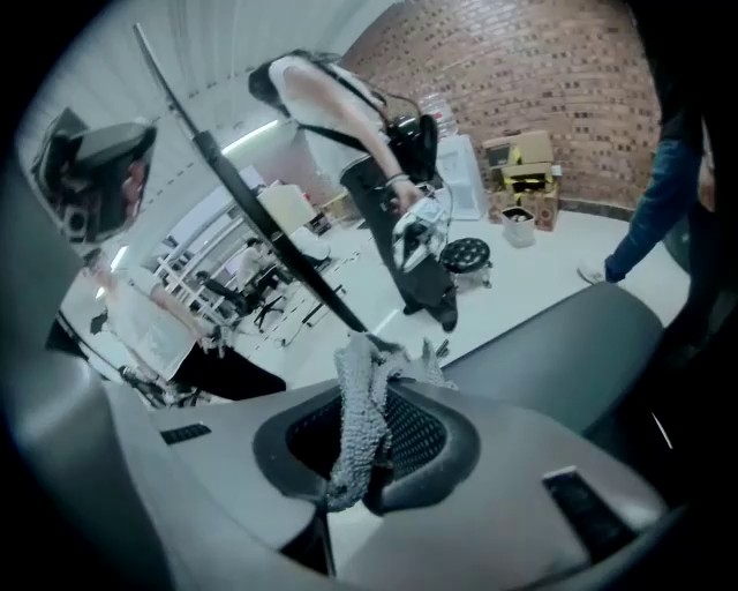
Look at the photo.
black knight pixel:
not in this picture
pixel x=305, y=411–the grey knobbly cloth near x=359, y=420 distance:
1.1 inches
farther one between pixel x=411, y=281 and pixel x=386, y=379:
pixel x=411, y=281
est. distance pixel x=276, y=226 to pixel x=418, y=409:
13.7 inches
